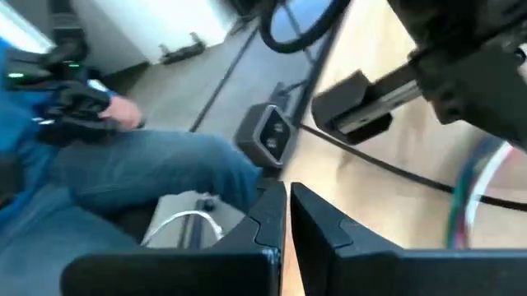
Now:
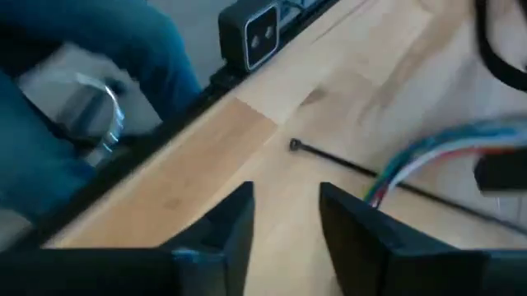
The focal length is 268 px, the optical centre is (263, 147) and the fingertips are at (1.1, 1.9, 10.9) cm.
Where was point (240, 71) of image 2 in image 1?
[274, 170]
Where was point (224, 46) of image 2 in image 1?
[252, 158]
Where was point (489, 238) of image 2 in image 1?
out of view
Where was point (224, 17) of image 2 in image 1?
[238, 139]
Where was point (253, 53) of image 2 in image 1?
[275, 150]
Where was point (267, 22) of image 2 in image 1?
[272, 122]
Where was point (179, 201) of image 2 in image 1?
out of view
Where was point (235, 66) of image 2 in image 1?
[267, 168]
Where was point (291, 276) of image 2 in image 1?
out of view
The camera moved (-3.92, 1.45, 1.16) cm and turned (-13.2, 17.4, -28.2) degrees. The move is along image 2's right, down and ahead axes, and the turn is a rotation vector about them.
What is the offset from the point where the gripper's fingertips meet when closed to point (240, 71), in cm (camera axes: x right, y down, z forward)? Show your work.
In image 1: (274, 170)
Lens distortion: small
Corrected for the turn = (274, 170) rotated by (13.2, -17.4, 28.2) degrees = (196, 92)
Parallax in x = 196 − 240 = -44 px
Pixels from centre = 196 − 263 = -67 px
Depth = (focal length × move right − pixels from centre × move ahead) ÷ parallax = (268 × (-3.92) − (-67) × 1.16) ÷ (-44) = (-1050.56 − (-77.72)) ÷ (-44) = -972.84 ÷ (-44) = 22.1 cm
Right of the camera = (x − centre x) × depth ÷ focal length = (240 − 263) × 22.1 ÷ 268 = -1.9 cm
Down from the camera = (y − centre y) × depth ÷ focal length = (71 − 147) × 22.1 ÷ 268 = -6.3 cm
Offset = (right, down, depth) − fingertips = (-1.9, -6.3, 22.1) − (1.1, 1.9, 10.9) = (-3.0, -8.2, 11.2) cm
Would the fingertips close on that exact spot? no
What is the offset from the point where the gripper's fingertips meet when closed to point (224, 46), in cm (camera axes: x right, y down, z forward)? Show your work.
In image 1: (252, 158)
Lens distortion: small
Corrected for the turn = (252, 158) rotated by (13.2, -17.4, 28.2) degrees = (180, 68)
Parallax in x = 180 − 224 = -44 px
Pixels from centre = 180 − 263 = -83 px
Depth = (focal length × move right − pixels from centre × move ahead) ÷ parallax = (268 × (-3.92) − (-83) × 1.16) ÷ (-44) = (-1050.56 − (-96.28)) ÷ (-44) = -954.28 ÷ (-44) = 21.7 cm
Right of the camera = (x − centre x) × depth ÷ focal length = (224 − 263) × 21.7 ÷ 268 = -3.2 cm
Down from the camera = (y − centre y) × depth ÷ focal length = (46 − 147) × 21.7 ÷ 268 = -8.2 cm
Offset = (right, down, depth) − fingertips = (-3.2, -8.2, 21.7) − (1.1, 1.9, 10.9) = (-4.3, -10.1, 10.8) cm
Would the fingertips close on that exact spot? no
